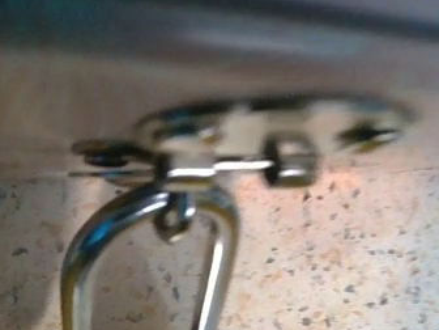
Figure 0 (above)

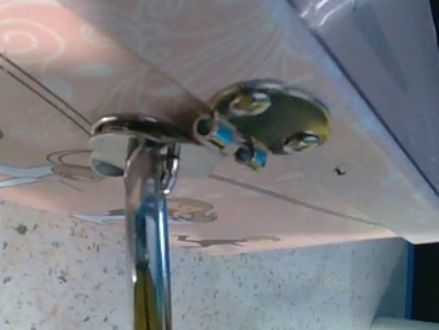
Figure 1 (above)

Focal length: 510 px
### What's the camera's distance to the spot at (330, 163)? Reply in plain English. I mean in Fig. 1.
In camera coordinates, the spot at (330, 163) has a depth of 90 millimeters.

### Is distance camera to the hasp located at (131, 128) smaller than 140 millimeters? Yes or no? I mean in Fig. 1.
yes

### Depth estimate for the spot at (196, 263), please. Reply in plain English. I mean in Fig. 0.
The range from the camera to the spot at (196, 263) is 118 millimeters.

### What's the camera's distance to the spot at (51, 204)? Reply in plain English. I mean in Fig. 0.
The distance between the lens and the spot at (51, 204) is 102 millimeters.

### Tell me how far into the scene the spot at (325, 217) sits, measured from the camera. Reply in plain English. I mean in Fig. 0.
The depth of the spot at (325, 217) is 138 millimeters.

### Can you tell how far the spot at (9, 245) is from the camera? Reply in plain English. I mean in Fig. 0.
The spot at (9, 245) is at a depth of 97 millimeters.

